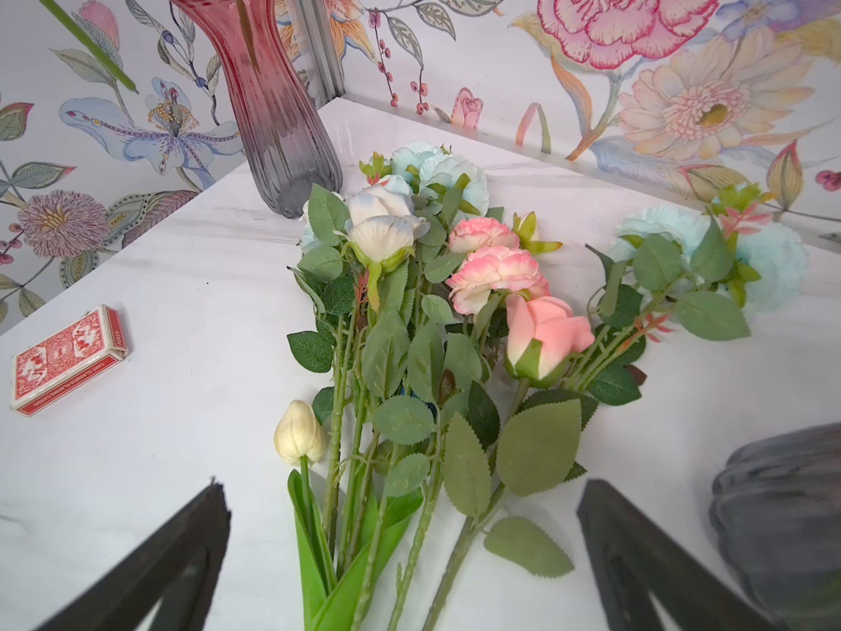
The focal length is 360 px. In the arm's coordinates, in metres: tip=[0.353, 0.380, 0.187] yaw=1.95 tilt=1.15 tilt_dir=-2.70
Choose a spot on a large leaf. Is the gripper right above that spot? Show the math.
Large leaf: at (518, 541)
Going straight down, the gripper lands at: (439, 574)
Offset right in the image ≈ 0.049 m
Offset up in the image ≈ 0.014 m
Image right, in the arm's axes = (cos(yaw), sin(yaw)) = (cos(1.95), sin(1.95)) = (-0.370, 0.929)
Image up, in the arm's axes = (-sin(yaw), cos(yaw)) = (-0.929, -0.370)
Move = offset right · image right + offset up · image up = 0.049 · (-0.370, 0.929) + 0.014 · (-0.929, -0.370) = (-0.031, 0.040) m
Goal = tip + move = (0.353, 0.380) + (-0.031, 0.040) = (0.322, 0.420) m
Distance to move = √((-0.031)² + 0.040²) = 0.051 m
Lined up (within 0.02 m)? 0.051 ≥ 0.02, so no
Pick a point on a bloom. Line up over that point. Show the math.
Bloom: at (603, 32)
Going straight down, the gripper lands at: (439, 574)
Offset right in the image ≈ 0.189 m
Offset up in the image ≈ 0.392 m
Image right, in the arm's axes = (cos(yaw), sin(yaw)) = (cos(1.95), sin(1.95)) = (-0.370, 0.929)
Image up, in the arm's axes = (-sin(yaw), cos(yaw)) = (-0.929, -0.370)
Move = offset right · image right + offset up · image up = 0.189 · (-0.370, 0.929) + 0.392 · (-0.929, -0.370) = (-0.434, 0.031) m
Goal = tip + move = (0.353, 0.380) + (-0.434, 0.031) = (-0.081, 0.411) m
Distance to move = √((-0.434)² + 0.031²) = 0.435 m
Lined up already (within 0.02 m)? 0.435 ≥ 0.02, so no
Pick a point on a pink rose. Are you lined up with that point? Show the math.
Pink rose: at (497, 268)
Going straight down, the gripper lands at: (439, 574)
Offset right in the image ≈ 0.055 m
Offset up in the image ≈ 0.165 m
Image right, in the arm's axes = (cos(yaw), sin(yaw)) = (cos(1.95), sin(1.95)) = (-0.370, 0.929)
Image up, in the arm's axes = (-sin(yaw), cos(yaw)) = (-0.929, -0.370)
Move = offset right · image right + offset up · image up = 0.055 · (-0.370, 0.929) + 0.165 · (-0.929, -0.370) = (-0.174, -0.010) m
Goal = tip + move = (0.353, 0.380) + (-0.174, -0.010) = (0.179, 0.370) m
Distance to move = √((-0.174)² + (-0.010)²) = 0.174 m
Lined up (within 0.02 m)? 0.174 ≥ 0.02, so no
